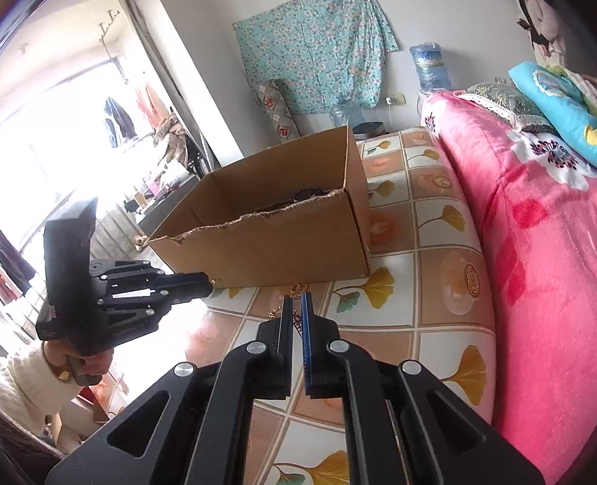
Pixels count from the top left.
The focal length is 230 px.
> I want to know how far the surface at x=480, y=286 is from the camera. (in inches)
I'd say 7.5 in.
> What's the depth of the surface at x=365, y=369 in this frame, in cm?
I'd estimate 6.7 cm.
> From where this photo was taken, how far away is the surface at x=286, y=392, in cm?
Estimated at 6.9 cm.
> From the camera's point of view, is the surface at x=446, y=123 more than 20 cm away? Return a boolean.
true
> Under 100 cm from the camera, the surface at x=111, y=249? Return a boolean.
false
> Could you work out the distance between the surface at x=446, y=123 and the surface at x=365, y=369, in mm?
Around 601 mm, point to point.
